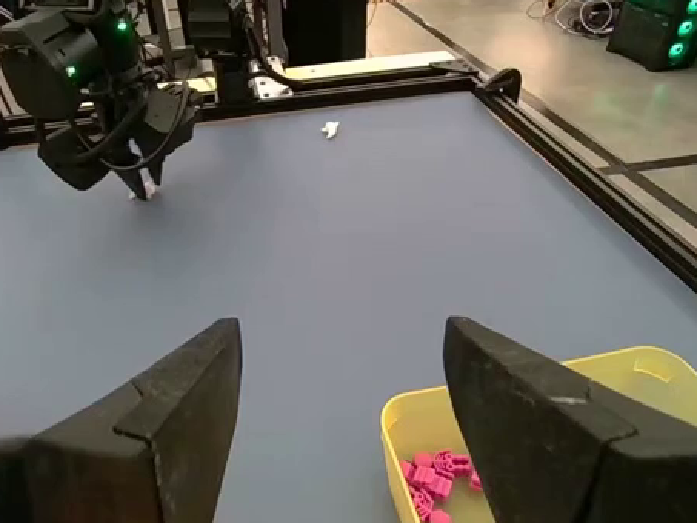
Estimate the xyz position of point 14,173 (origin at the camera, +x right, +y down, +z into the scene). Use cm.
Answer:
(-44.5, -11.8, 62.2)

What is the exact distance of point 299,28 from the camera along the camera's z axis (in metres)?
2.577

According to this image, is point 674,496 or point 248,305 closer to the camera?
point 674,496

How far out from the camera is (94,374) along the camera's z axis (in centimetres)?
37.8

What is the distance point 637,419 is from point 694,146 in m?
2.740

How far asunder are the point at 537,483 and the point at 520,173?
570mm

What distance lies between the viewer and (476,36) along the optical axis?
3571 mm

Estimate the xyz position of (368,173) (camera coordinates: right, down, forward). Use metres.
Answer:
(0.022, -0.106, 0.605)

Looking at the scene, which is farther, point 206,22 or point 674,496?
point 206,22

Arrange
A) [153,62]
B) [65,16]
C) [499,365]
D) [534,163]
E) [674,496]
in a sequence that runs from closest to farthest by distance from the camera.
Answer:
[674,496] → [499,365] → [65,16] → [153,62] → [534,163]

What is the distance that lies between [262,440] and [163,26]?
9.480ft

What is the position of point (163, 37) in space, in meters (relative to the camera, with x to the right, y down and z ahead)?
(-1.031, -1.251, 2.693)

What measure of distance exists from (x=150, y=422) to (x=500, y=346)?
2.38 inches

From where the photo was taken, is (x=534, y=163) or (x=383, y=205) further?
(x=534, y=163)

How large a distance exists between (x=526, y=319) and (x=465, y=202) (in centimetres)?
17.3

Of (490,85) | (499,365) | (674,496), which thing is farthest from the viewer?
(490,85)

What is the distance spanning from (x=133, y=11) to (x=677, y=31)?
132.01 inches

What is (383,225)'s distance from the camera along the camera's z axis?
0.527m

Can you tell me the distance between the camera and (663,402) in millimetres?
329

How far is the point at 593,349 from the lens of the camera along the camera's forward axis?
15.95 inches

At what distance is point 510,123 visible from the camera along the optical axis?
689 millimetres

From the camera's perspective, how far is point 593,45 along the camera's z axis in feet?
11.043

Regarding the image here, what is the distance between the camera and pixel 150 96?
0.464 m
